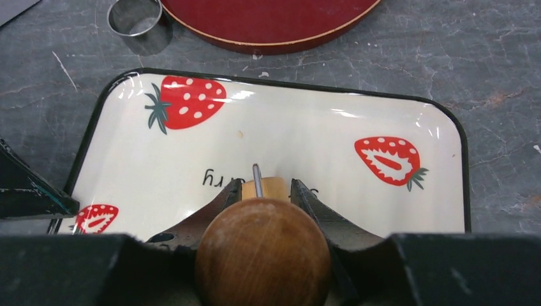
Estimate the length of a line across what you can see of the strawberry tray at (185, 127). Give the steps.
Real size ≈ 36.0 cm
Edge pixels: (80, 149), (468, 181)
Apparent size = √((468 − 80)² + (181 − 149)²) = 389 px
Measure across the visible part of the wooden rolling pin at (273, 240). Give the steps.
Real size ≈ 3.2 cm
Edge pixels: (201, 240), (325, 240)
Apparent size = 325 − 201 = 124 px
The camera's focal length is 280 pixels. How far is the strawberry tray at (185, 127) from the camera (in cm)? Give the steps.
Distance = focal length × real size ÷ apparent size = 280 × 36.0 ÷ 389 = 25.9 cm
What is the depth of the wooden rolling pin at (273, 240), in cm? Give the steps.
Distance = focal length × real size ÷ apparent size = 280 × 3.2 ÷ 124 = 7.2 cm
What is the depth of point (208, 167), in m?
0.263
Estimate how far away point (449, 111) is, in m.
0.250
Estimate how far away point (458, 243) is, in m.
0.034
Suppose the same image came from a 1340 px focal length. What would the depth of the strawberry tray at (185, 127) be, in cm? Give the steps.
Distance = focal length × real size ÷ apparent size = 1340 × 36.0 ÷ 389 = 124.0 cm
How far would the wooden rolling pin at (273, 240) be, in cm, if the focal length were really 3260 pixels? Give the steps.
Distance = focal length × real size ÷ apparent size = 3260 × 3.2 ÷ 124 = 84.1 cm
